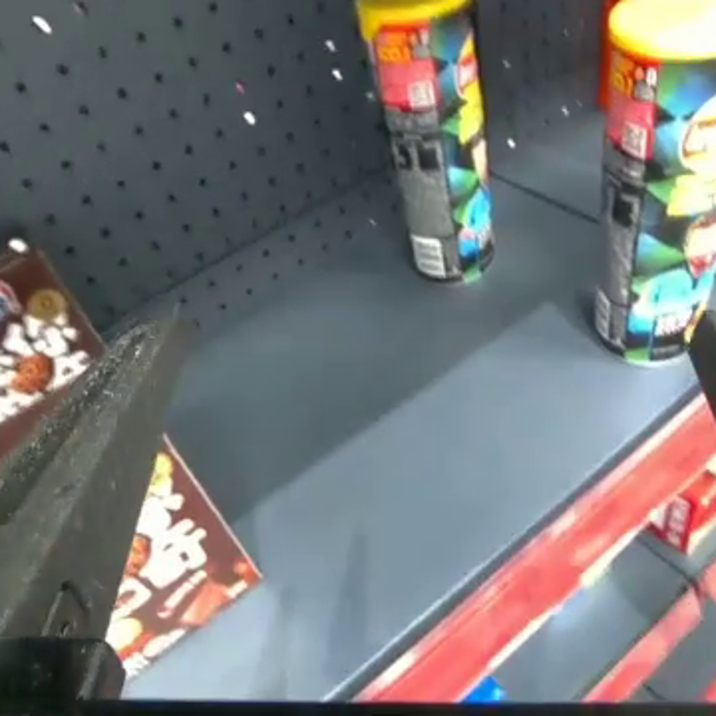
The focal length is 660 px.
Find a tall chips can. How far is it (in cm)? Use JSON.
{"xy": [416, 66], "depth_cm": 38.6}
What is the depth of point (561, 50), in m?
0.61
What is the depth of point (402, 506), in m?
0.38
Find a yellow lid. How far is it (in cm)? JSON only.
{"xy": [681, 30], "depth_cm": 28.8}
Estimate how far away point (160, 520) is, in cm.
27.9
